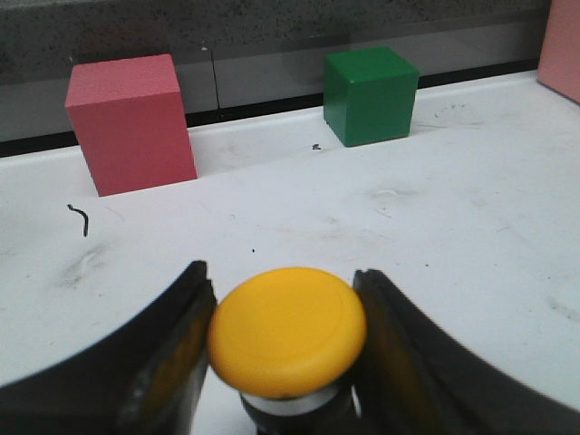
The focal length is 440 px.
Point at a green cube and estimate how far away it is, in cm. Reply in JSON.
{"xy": [369, 83], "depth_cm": 28.1}
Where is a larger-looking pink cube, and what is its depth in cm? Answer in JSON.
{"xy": [123, 104], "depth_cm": 23.9}
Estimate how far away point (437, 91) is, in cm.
37.2
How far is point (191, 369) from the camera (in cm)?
9.2
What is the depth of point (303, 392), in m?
0.09
